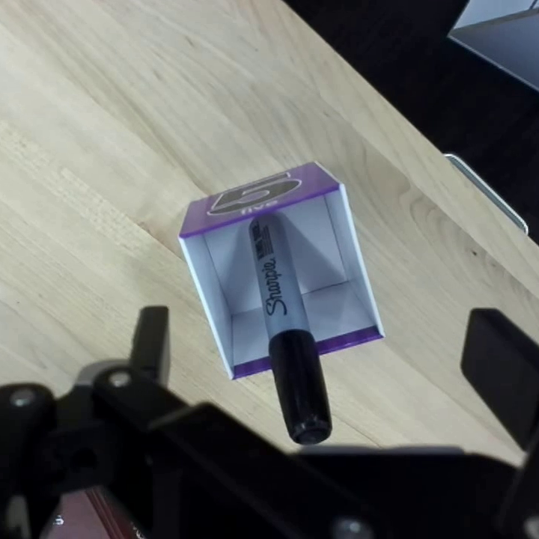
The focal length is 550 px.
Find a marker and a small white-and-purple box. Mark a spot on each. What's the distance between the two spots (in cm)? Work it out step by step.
Marker: at (293, 354), depth: about 25.2 cm
Small white-and-purple box: at (300, 193), depth: about 25.8 cm
Offset in the image plane: about 7.5 cm
Depth offset = 25.8 - 25.2 = 0.6 cm
Straight-line distance = sqrt(offset in the image plane^2 + depth offset^2) = sqrt(7.5^2 + 0.6^2) = 7.5 cm
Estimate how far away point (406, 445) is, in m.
0.386
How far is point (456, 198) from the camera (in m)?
0.331
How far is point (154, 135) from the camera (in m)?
0.322
